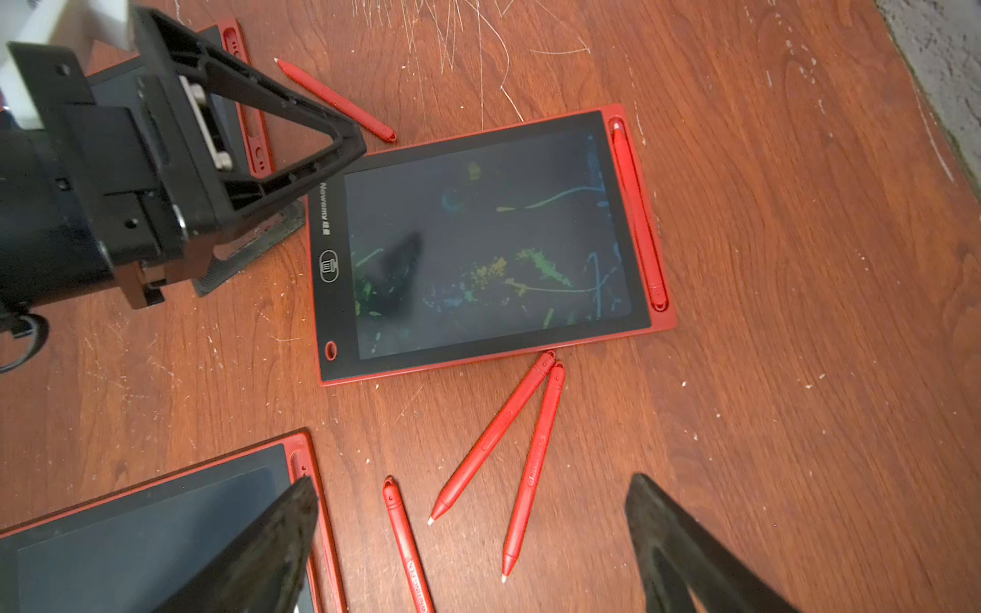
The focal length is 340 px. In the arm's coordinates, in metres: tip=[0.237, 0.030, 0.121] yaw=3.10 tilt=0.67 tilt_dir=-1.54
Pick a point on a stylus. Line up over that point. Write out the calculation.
Stylus: at (636, 218)
Spot straight below the gripper: (489, 436)
Error right in the picture ≈ 0.095 m
Error up in the picture ≈ 0.126 m
Picture right, in the arm's axes = (cos(yaw), sin(yaw)) = (cos(3.10), sin(3.10)) = (-0.999, 0.042)
Picture up, in the arm's axes = (-sin(yaw), cos(yaw)) = (-0.042, -0.999)
Move = error right × picture right + error up × picture up = 0.095 × (-0.999, 0.042) + 0.126 × (-0.042, -0.999) = (-0.100, -0.122) m
Target = tip + move = (0.237, 0.030) + (-0.100, -0.122) = (0.137, -0.092) m
Distance to move = √((-0.100)² + (-0.122)²) = 0.158 m
Lined up already (within 0.02 m)? 0.158 ≥ 0.02, so no
